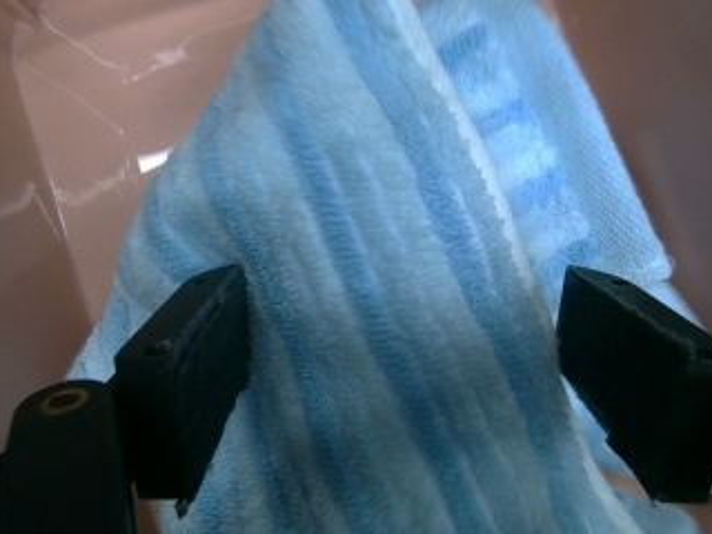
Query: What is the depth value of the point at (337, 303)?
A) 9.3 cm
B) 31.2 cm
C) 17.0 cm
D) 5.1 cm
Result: A) 9.3 cm
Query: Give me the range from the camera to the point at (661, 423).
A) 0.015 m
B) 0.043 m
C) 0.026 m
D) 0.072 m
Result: D) 0.072 m
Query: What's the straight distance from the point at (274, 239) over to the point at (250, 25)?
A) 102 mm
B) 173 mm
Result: A) 102 mm
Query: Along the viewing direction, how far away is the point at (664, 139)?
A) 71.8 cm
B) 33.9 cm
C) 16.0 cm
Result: C) 16.0 cm
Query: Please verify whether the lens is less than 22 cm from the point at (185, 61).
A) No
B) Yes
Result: B) Yes
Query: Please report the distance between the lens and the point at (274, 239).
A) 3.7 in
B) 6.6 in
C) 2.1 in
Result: A) 3.7 in
